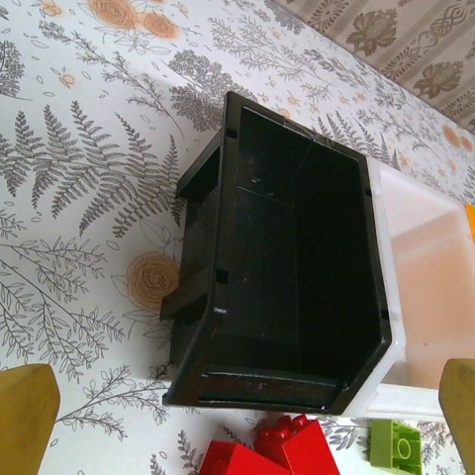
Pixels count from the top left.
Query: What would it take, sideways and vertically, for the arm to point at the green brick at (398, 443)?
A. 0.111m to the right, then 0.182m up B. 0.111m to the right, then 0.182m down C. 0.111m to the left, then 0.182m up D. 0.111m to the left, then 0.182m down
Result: B
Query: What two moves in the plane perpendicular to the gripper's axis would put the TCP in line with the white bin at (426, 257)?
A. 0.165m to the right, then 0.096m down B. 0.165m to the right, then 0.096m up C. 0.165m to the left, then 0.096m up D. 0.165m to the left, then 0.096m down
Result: A
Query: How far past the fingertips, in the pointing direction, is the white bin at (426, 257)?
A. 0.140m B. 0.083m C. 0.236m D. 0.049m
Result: C
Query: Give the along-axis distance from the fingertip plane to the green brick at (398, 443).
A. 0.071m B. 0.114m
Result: B
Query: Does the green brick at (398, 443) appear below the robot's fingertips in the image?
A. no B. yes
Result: B
